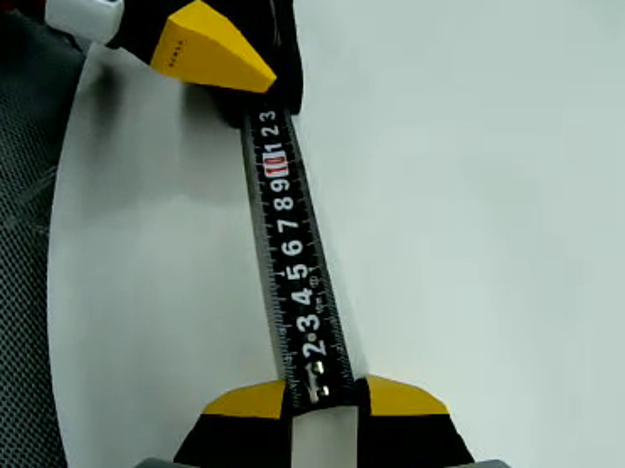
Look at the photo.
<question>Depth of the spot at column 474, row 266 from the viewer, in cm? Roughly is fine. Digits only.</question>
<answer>14</answer>
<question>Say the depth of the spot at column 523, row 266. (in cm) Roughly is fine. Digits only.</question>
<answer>13</answer>
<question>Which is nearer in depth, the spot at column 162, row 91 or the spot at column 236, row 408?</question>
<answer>spot at column 236, row 408</answer>
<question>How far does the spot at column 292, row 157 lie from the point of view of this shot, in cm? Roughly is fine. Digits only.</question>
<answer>15</answer>
